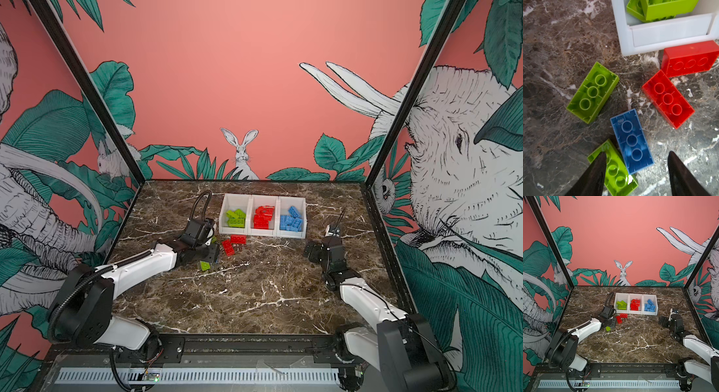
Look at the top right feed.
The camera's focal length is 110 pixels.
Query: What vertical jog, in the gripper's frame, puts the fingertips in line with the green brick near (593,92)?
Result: Up: 2.7 centimetres
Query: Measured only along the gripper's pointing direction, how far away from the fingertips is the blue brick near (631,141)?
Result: ~3.3 centimetres
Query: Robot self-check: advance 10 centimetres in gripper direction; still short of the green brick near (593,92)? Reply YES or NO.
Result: NO
